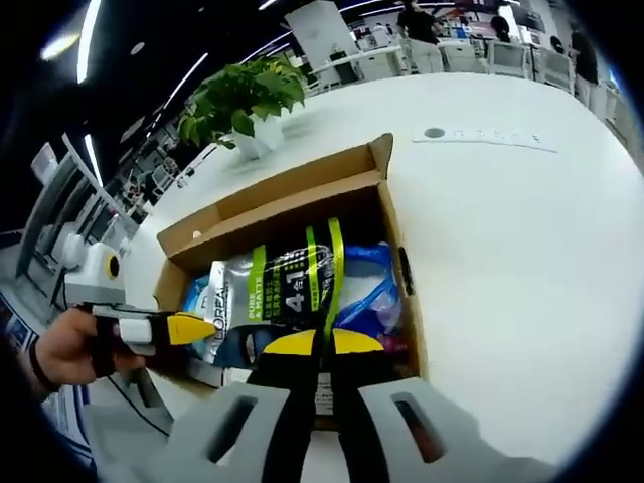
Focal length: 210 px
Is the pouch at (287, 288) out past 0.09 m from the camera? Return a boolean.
True

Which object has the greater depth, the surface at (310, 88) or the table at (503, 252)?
Looks like the surface at (310, 88).

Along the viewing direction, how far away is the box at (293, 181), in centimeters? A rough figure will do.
About 32 cm from the camera.

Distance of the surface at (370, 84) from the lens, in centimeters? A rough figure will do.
That's 68 cm.

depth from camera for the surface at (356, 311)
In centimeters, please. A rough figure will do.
I'd estimate 13 cm.

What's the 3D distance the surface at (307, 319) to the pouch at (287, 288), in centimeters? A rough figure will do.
I get 3 cm.

